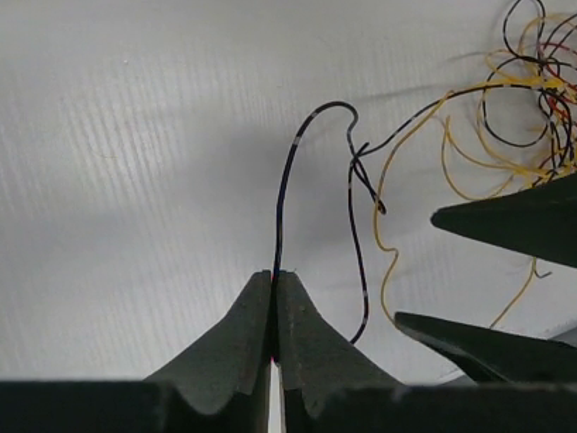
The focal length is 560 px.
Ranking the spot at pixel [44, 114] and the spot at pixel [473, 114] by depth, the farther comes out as the spot at pixel [473, 114].
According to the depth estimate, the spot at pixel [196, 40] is 0.26 metres from the camera.
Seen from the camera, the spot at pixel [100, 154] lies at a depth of 0.25 metres.
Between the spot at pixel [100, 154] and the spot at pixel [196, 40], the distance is 0.07 metres.
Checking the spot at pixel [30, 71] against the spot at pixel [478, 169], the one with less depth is the spot at pixel [30, 71].
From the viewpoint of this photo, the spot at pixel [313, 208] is 0.30 metres away.
